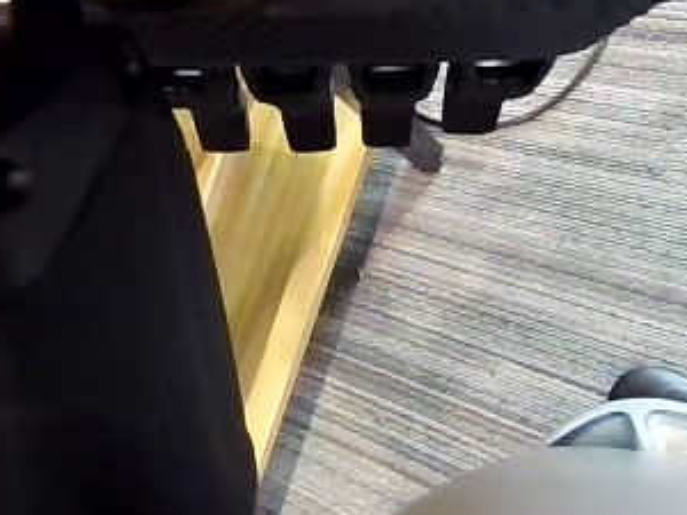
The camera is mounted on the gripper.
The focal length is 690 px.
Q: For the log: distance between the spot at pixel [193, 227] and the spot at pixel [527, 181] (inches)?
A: Around 22.4 in
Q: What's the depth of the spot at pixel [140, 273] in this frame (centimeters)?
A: Around 5.4 cm
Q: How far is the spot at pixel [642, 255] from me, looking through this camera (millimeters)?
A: Around 551 mm
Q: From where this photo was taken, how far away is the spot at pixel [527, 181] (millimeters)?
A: Around 598 mm
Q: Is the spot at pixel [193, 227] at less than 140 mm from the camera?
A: Yep
